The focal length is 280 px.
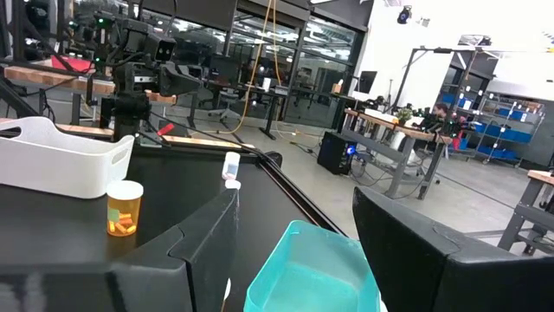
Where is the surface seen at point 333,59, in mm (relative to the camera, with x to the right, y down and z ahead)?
(940, -1515, 4472)

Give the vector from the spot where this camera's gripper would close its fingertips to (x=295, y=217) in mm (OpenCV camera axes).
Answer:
(27, 92, 393)

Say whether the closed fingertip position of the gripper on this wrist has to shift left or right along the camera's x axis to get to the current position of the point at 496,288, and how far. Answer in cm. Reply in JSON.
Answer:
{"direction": "right", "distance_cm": 2.7}

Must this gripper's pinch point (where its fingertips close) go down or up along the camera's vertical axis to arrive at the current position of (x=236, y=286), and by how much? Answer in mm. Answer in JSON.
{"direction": "down", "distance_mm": 136}

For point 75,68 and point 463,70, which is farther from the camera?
point 463,70

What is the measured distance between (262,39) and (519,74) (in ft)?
13.166

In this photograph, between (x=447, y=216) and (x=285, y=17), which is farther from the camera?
(x=285, y=17)

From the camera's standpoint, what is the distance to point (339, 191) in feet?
8.534

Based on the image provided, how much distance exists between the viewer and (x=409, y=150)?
2.539 m

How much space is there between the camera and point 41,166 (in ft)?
1.395

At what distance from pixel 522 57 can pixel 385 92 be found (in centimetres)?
231.2

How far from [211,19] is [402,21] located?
2.672 metres

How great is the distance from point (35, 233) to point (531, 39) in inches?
208.38

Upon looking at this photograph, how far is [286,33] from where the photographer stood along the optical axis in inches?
156.30

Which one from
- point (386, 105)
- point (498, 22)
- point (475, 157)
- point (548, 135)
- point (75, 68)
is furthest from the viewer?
point (475, 157)

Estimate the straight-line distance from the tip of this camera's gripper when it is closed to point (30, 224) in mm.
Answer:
386

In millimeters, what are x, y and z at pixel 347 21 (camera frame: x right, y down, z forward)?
(1122, -2050, 4308)

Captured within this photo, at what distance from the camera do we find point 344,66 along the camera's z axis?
452.7 centimetres

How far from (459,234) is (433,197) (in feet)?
11.628

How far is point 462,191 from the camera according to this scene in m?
3.565

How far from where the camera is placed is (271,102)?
144.30 inches

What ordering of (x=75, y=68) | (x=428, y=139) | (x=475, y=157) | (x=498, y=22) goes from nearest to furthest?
(x=75, y=68) → (x=428, y=139) → (x=498, y=22) → (x=475, y=157)

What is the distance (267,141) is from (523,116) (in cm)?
427.0

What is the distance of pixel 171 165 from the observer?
22.67 inches

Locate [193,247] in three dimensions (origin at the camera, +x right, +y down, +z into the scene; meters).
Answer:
(-0.019, 0.021, 0.064)

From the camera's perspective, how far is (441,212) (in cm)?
277.5

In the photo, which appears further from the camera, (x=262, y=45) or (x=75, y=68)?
(x=262, y=45)
